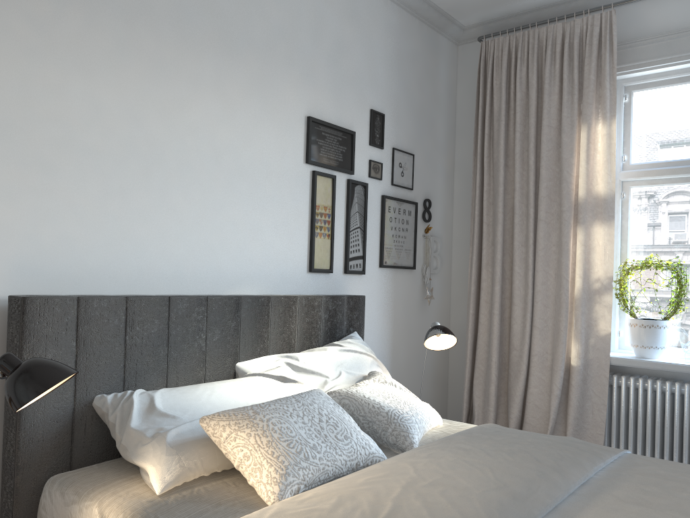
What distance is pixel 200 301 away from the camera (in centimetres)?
224

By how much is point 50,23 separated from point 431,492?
1.86m

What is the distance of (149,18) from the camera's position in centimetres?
224

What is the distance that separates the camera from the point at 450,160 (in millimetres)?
4043

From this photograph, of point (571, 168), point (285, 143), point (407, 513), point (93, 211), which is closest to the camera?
point (407, 513)

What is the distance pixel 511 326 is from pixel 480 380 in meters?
0.38

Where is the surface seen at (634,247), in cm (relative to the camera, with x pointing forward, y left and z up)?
(347, -168, 13)

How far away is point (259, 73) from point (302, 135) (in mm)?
367

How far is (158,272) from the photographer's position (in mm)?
2289

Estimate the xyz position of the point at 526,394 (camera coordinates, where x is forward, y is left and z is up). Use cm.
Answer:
(344, -104, -71)

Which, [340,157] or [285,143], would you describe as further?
[340,157]

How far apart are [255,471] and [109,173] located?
46.8 inches

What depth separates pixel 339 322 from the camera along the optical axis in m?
2.89

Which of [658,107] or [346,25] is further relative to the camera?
[658,107]

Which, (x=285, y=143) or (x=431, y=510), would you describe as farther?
(x=285, y=143)

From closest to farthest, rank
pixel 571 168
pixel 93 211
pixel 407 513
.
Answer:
pixel 407 513, pixel 93 211, pixel 571 168

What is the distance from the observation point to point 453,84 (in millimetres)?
4056

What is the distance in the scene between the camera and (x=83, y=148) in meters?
2.05

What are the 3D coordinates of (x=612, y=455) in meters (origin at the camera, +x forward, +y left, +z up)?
(2.03, -0.91, -0.63)

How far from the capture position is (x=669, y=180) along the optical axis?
3346mm

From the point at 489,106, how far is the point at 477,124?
5.0 inches

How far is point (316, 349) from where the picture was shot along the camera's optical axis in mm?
2646

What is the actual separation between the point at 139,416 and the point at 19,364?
559 millimetres
